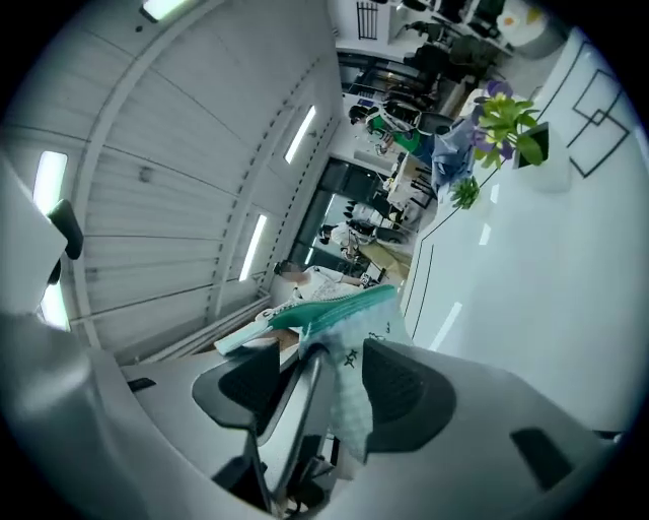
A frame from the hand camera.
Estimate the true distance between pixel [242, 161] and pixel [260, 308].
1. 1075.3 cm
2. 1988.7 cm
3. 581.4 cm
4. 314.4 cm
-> 4
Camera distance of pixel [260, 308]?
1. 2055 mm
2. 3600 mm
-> 2
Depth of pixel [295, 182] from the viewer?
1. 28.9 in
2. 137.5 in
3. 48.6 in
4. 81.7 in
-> 2
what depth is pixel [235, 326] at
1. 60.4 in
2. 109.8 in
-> 2
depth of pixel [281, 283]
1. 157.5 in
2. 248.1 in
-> 1
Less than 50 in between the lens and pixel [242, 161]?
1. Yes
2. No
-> 2
